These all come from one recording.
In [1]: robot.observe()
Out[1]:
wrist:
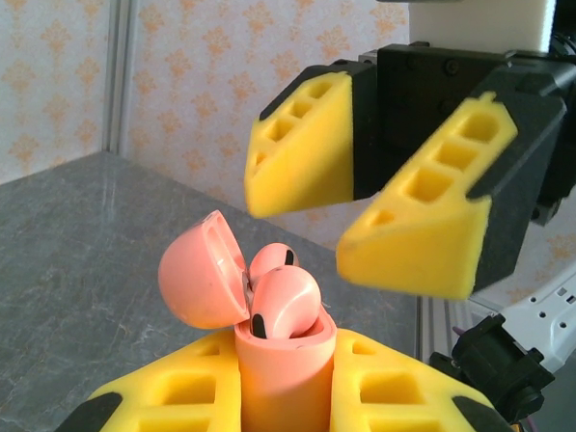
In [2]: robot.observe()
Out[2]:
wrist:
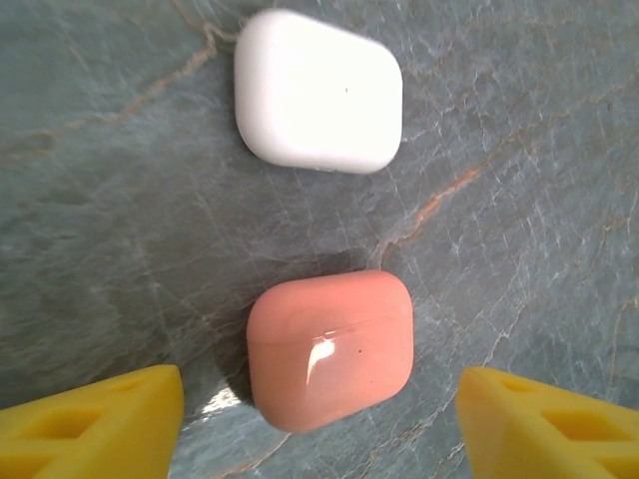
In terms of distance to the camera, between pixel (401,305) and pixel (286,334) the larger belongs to pixel (401,305).
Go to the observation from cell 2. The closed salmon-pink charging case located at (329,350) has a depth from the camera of 11.4 centimeters.
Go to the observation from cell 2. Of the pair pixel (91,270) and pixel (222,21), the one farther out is pixel (222,21).
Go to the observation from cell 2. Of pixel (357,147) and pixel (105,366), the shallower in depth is pixel (105,366).
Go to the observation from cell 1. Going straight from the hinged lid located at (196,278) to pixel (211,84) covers 73.2 centimeters.
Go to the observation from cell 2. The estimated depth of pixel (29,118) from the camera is 9.1 centimeters.
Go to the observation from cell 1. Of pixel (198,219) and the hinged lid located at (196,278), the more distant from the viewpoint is pixel (198,219).
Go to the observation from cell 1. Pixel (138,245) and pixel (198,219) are 13.3 centimeters apart.
